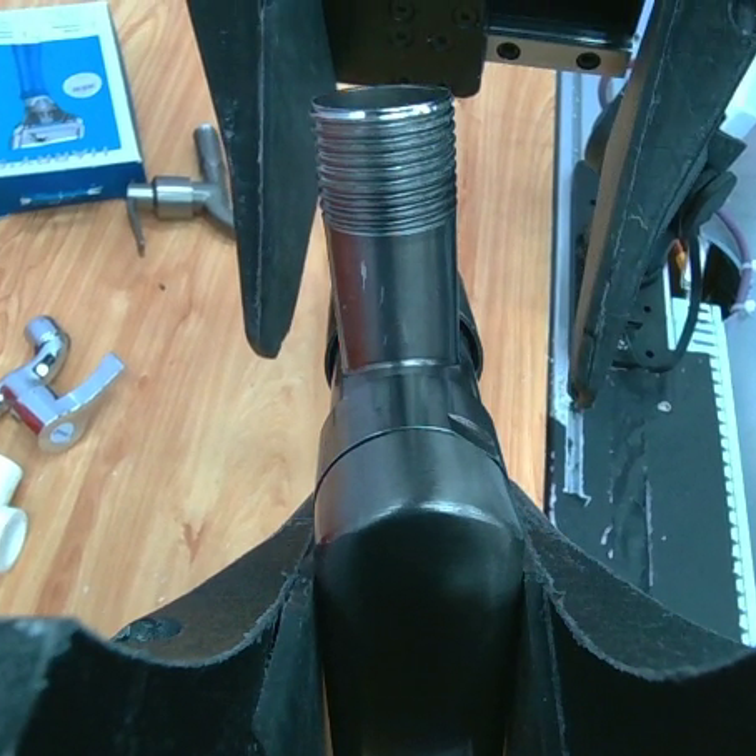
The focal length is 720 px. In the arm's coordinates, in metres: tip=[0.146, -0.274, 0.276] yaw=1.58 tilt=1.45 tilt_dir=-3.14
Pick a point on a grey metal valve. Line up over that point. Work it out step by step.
Grey metal valve: at (54, 415)
Where the gripper would land: (420, 490)
Offset right in the picture ≈ -0.188 m
Offset up in the picture ≈ 0.142 m
Picture right, in the arm's axes = (cos(yaw), sin(yaw)) = (cos(1.58), sin(1.58)) = (-0.009, 1.000)
Picture up, in the arm's axes = (-sin(yaw), cos(yaw)) = (-1.000, -0.009)
Move = offset right · picture right + offset up · picture up = -0.188 · (-0.009, 1.000) + 0.142 · (-1.000, -0.009) = (-0.140, -0.189) m
New position = tip + move = (0.146, -0.274) + (-0.140, -0.189) = (0.006, -0.463) m
Distance to move = √((-0.140)² + (-0.189)²) = 0.235 m
Lined up before moving (within 0.02 m)? 0.235 ≥ 0.02, so no
